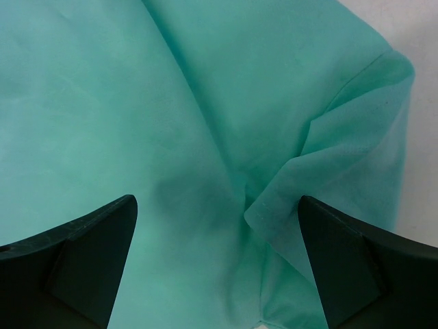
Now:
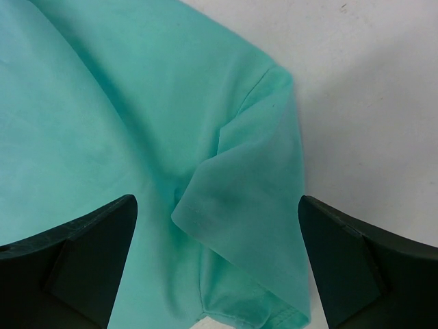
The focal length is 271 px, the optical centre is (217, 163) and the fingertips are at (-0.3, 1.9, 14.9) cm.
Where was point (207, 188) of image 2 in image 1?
[288, 190]
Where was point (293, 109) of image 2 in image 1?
[408, 108]
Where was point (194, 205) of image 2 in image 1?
[273, 207]
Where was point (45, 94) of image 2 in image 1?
[110, 61]
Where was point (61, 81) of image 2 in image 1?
[131, 48]
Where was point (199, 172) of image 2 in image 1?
[283, 171]
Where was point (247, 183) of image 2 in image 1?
[336, 189]
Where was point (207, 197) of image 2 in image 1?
[287, 200]
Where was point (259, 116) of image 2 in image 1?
[362, 111]
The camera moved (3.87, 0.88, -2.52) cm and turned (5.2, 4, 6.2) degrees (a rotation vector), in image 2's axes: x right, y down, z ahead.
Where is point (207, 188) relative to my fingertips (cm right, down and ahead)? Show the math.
Same point in image 1: (288, 190)
Lens distortion: small
Corrected for the turn = (288, 190) rotated by (-5.2, -4, -6.2) degrees = (273, 208)
Shift in x = 273 − 207 = 66 px
Pixels from centre = 273 − 217 = 56 px
Depth = (focal length × move right − pixels from centre × move ahead) ÷ shift = (271 × 3.87 − 56 × (-2.52)) ÷ 66 = (1048.77 − (-141.12)) ÷ 66 = 1189.89 ÷ 66 = 18.0 cm
Right of the camera = (x − centre x) × depth ÷ focal length = (207 − 217) × 18.0 ÷ 271 = -0.7 cm
Down from the camera = (y − centre y) × depth ÷ focal length = (188 − 163) × 18.0 ÷ 271 = 1.7 cm
Offset = (right, down, depth) − fingertips = (-0.7, 1.7, 18.0) − (-0.3, 1.9, 14.9) = (-0.4, -0.2, 3.1) cm
Is that point where the fingertips would close? no
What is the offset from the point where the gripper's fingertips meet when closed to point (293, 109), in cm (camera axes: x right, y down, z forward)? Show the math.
Same point in image 1: (408, 108)
Lens distortion: small
Corrected for the turn = (408, 108) rotated by (-5.2, -4, -6.2) degrees = (373, 117)
Shift in x = 373 − 293 = 80 px
Pixels from centre = 373 − 217 = 156 px
Depth = (focal length × move right − pixels from centre × move ahead) ÷ shift = (271 × 3.87 − 156 × (-2.52)) ÷ 80 = (1048.77 − (-393.12)) ÷ 80 = 1441.89 ÷ 80 = 18.0 cm
Right of the camera = (x − centre x) × depth ÷ focal length = (293 − 217) × 18.0 ÷ 271 = 5.0 cm
Down from the camera = (y − centre y) × depth ÷ focal length = (109 − 163) × 18.0 ÷ 271 = -3.6 cm
Offset = (right, down, depth) − fingertips = (5.0, -3.6, 18.0) − (-0.3, 1.9, 14.9) = (5.3, -5.5, 3.1) cm
Is that point where the fingertips would close? no
